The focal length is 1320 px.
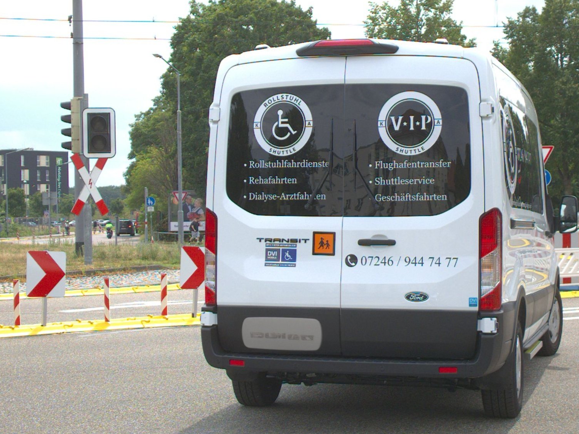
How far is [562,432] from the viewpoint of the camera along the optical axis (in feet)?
28.3

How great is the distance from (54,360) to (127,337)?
6.50 ft

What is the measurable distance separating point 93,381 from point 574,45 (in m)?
47.6

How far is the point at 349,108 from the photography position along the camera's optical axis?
317 inches

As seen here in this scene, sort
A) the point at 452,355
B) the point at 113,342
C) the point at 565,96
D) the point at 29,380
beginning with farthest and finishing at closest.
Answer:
the point at 565,96, the point at 113,342, the point at 29,380, the point at 452,355

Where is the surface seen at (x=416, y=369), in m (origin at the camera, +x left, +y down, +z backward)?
(-0.76, 0.90, -7.87)

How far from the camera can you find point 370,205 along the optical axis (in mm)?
8056

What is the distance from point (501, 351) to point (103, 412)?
9.70 feet

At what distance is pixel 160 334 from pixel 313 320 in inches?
273

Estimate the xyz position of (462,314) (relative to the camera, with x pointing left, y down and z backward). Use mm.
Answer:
(-1034, 578, -7901)

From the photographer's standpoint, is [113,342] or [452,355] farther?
[113,342]

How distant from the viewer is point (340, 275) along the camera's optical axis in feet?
26.4

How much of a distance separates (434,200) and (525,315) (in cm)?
108

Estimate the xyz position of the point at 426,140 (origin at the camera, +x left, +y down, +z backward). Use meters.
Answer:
(-0.84, -0.47, -8.10)

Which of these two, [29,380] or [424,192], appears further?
[29,380]

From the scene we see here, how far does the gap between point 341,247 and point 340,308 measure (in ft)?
1.21

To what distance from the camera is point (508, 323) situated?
8022mm

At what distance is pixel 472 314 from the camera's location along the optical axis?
25.9 ft

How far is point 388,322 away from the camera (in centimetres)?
794

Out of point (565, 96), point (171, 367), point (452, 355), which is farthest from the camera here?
point (565, 96)

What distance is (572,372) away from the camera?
11.4 meters

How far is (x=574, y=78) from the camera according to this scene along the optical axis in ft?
179

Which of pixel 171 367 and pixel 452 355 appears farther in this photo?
pixel 171 367
